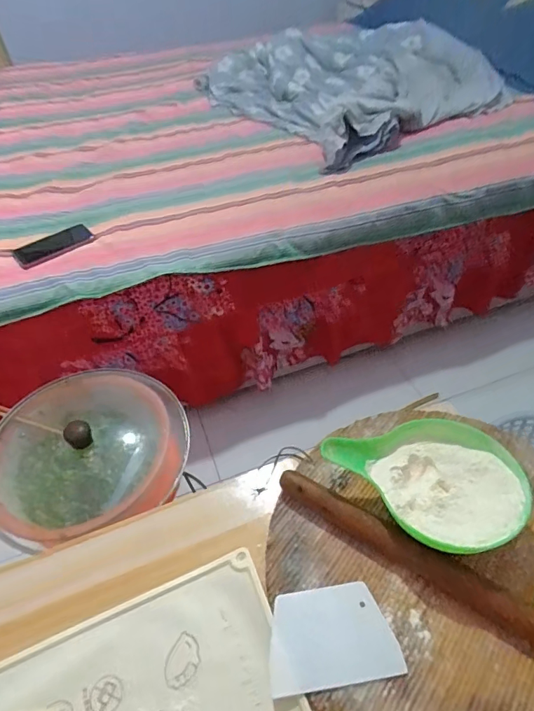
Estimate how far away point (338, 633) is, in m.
0.411
